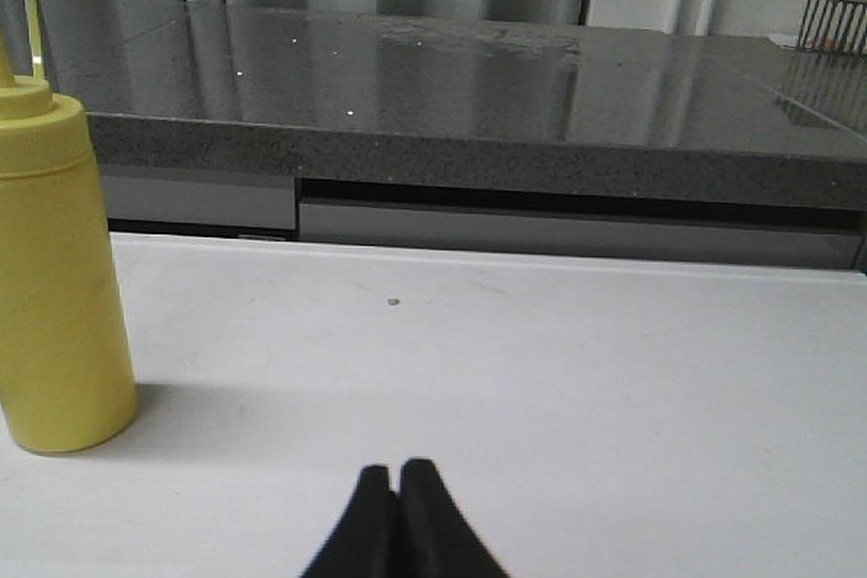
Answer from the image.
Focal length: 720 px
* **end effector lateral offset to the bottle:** 15.4 centimetres left
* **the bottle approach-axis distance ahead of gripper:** 18.9 centimetres
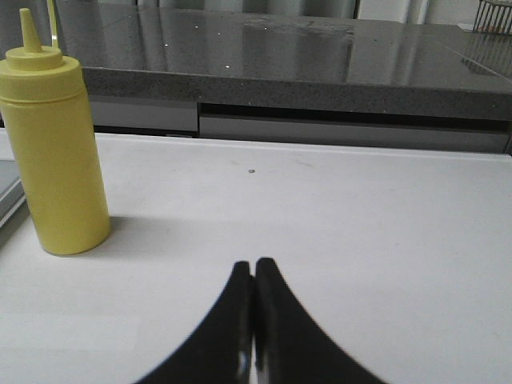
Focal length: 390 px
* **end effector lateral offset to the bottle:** 15.5 centimetres left
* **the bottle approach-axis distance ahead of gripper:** 18.9 centimetres
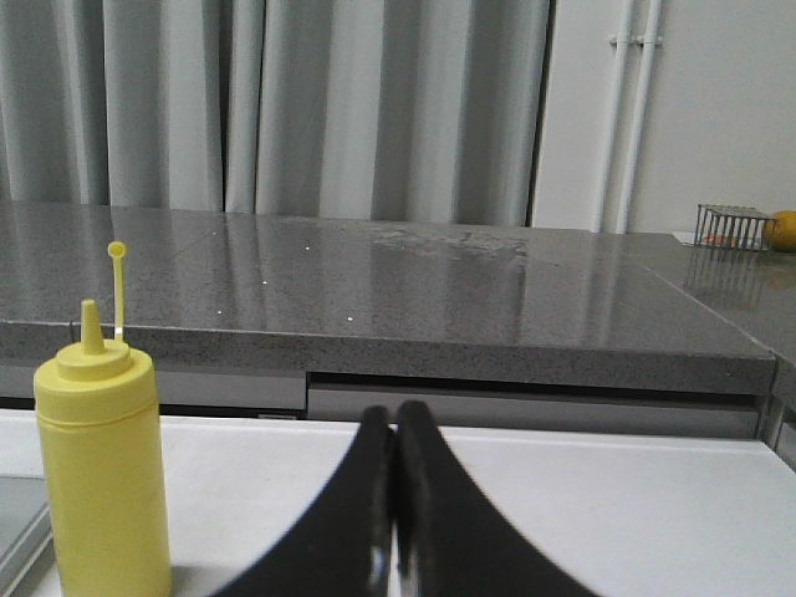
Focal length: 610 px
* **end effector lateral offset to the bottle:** 16.1 centimetres left
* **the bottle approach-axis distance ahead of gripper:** 18.1 centimetres
